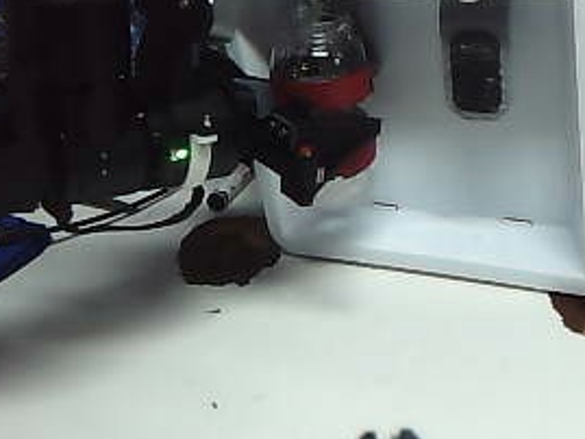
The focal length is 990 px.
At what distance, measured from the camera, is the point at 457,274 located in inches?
26.15

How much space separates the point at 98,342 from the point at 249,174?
21.3 centimetres

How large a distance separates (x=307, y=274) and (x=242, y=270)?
5.3 centimetres

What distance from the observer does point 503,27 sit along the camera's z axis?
556 millimetres

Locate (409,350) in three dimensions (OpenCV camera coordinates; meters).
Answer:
(0.073, 0.082, 0.616)

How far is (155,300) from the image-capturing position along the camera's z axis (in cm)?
72.0

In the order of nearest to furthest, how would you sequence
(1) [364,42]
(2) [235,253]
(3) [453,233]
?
1. (1) [364,42]
2. (3) [453,233]
3. (2) [235,253]

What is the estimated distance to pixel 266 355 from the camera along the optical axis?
641 millimetres

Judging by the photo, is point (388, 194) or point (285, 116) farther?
point (388, 194)

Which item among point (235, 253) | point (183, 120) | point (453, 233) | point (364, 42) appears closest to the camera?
point (183, 120)

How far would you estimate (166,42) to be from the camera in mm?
550

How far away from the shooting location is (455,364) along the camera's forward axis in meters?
0.595

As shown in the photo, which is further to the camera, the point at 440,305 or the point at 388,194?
the point at 388,194

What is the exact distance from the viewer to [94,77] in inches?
20.61

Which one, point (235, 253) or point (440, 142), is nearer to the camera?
point (440, 142)

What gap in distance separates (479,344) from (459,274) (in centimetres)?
6.9

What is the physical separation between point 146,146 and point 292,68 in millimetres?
109

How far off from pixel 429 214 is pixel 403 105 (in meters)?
0.092

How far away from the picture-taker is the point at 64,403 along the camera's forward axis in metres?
0.641

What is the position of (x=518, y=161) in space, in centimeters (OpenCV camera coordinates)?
(14.7, -3.8, 63.5)

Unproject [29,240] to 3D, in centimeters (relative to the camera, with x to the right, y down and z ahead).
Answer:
(-20.8, 1.6, 80.5)

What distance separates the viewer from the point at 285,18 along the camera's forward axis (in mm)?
631

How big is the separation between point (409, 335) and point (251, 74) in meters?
0.202
